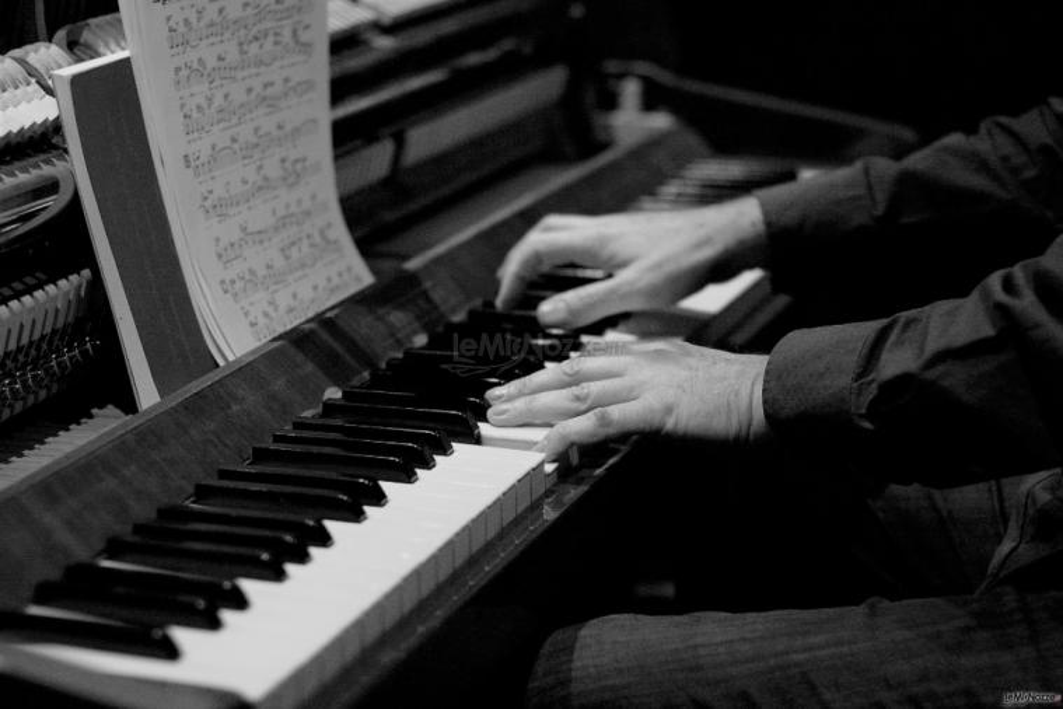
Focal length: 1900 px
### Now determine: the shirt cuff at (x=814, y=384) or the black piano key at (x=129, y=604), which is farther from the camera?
the shirt cuff

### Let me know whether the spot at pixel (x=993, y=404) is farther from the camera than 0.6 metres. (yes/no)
yes

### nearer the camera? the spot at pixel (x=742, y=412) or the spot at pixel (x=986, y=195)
the spot at pixel (x=742, y=412)

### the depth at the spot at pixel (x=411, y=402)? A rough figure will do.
1.2 metres

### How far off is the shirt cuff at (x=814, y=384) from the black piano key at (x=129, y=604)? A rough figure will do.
0.4 metres

